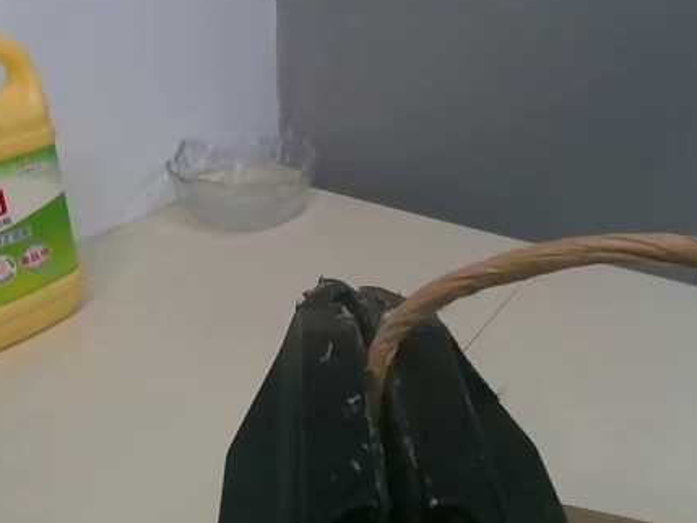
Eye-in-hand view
- depth at point (361,397): 7 cm
- point (51,294) z-depth: 48 cm
- point (299,114) distance from viewpoint: 83 cm
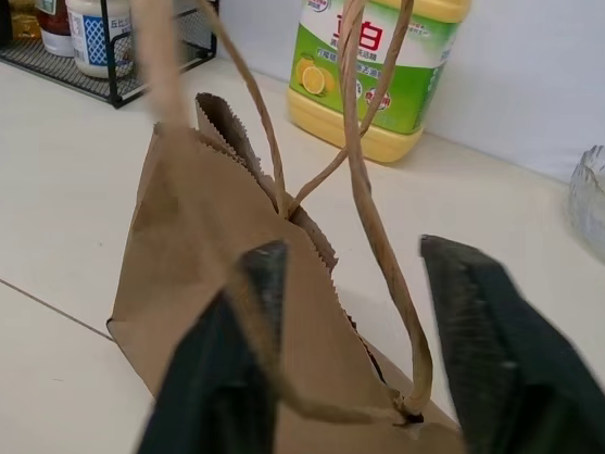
- depth at point (97,12): 41 cm
- point (585,162) z-depth: 41 cm
- point (102,427) distance from viewpoint: 20 cm
